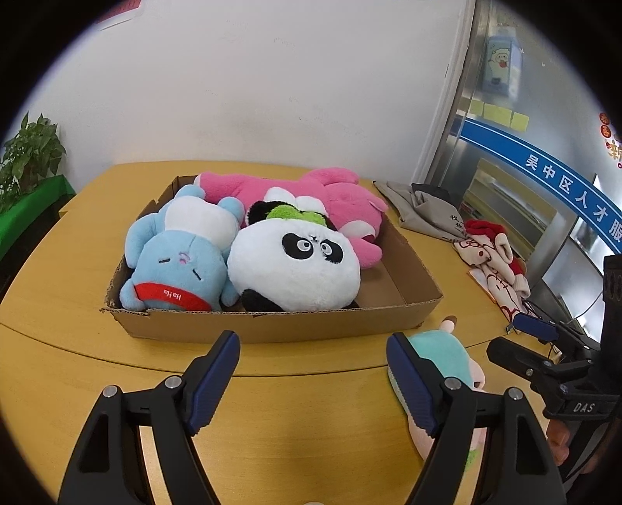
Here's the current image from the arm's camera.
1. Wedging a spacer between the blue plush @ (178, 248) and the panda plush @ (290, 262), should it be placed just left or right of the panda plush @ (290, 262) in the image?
Left.
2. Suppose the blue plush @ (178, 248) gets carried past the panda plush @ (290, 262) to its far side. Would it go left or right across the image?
Right.
